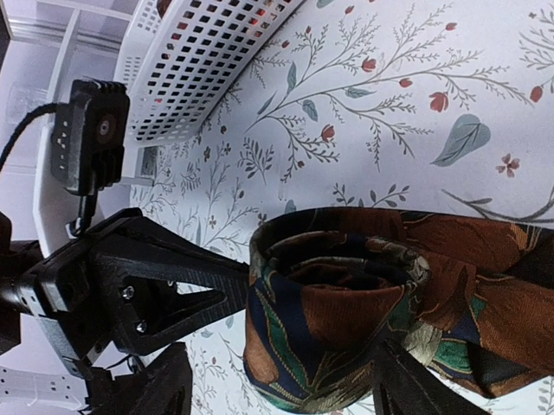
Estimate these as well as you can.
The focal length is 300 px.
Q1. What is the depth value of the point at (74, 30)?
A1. 36.0 cm

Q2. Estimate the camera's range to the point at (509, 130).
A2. 10.4 cm

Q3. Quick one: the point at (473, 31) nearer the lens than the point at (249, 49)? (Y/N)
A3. Y

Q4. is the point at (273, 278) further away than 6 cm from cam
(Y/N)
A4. Y

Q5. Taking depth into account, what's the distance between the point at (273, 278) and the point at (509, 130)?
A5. 12.2 cm

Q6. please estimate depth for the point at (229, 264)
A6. 13.6 cm

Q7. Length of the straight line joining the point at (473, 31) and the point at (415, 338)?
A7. 15.9 cm

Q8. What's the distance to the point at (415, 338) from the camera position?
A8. 12.0 cm

